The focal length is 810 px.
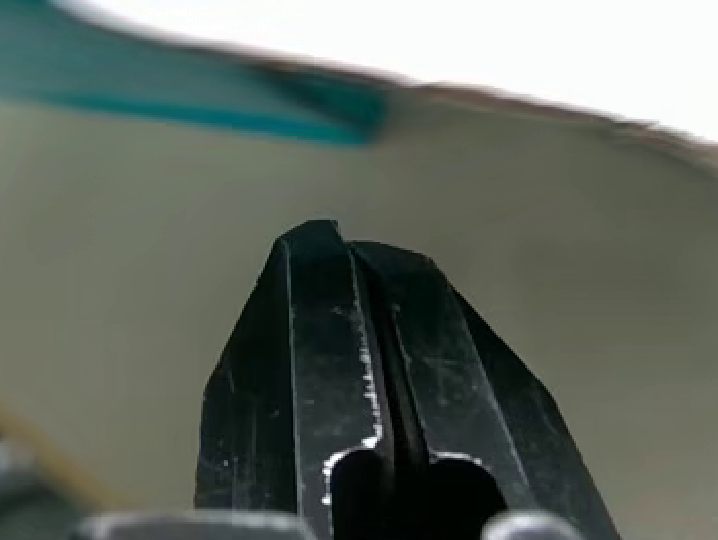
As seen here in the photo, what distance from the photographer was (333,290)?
0.239 ft

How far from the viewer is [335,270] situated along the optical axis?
0.247 ft

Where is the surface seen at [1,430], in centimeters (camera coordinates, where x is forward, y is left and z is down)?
(13.5, 6.1, 2.7)

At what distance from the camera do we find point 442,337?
7.2cm

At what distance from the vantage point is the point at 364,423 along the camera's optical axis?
0.202 ft

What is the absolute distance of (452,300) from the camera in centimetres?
7.6

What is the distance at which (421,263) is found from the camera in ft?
0.259

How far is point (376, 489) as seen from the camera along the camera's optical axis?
62 millimetres

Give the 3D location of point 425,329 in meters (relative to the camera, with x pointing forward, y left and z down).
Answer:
(0.073, -0.006, 0.005)

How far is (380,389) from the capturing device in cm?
6.6

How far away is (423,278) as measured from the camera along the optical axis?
0.077 metres

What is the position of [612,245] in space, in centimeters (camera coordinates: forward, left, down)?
(9.0, -2.7, -0.3)

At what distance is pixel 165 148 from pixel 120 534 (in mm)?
89
